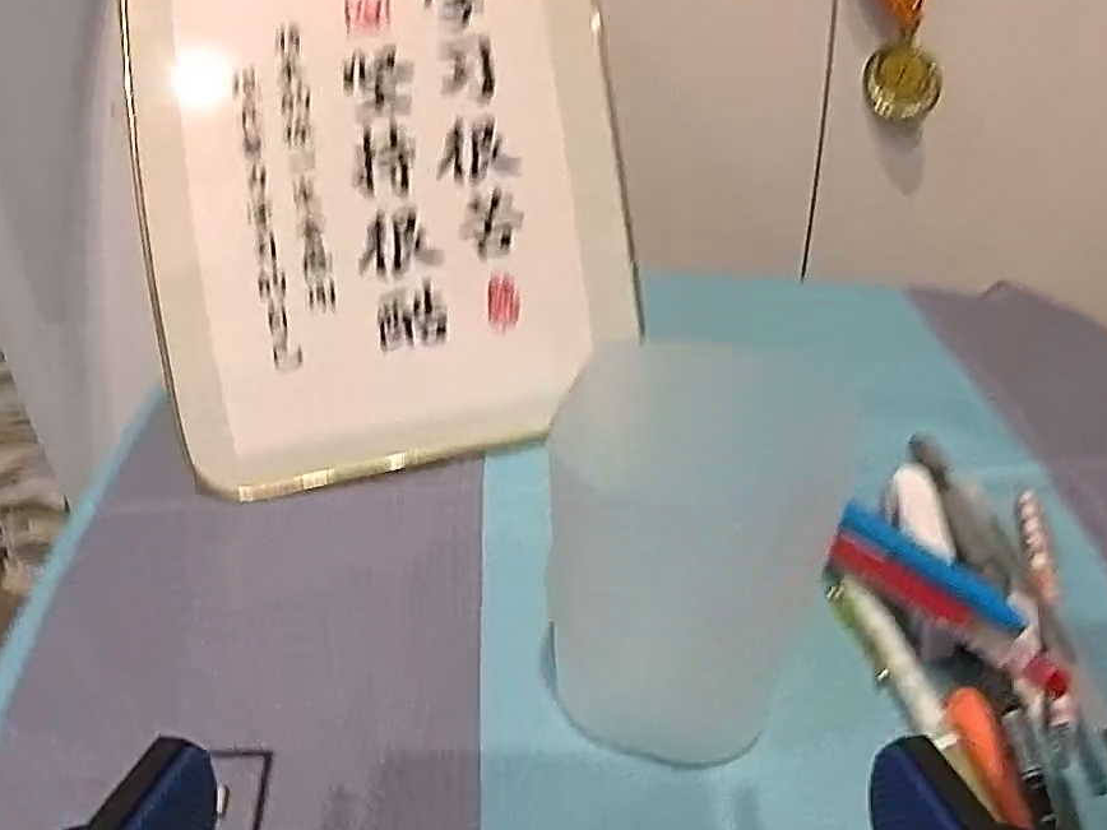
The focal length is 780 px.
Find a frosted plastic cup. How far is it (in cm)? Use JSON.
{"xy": [700, 468], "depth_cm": 17.3}
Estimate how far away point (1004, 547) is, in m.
0.26
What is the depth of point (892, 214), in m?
0.59
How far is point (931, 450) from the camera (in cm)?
31.1
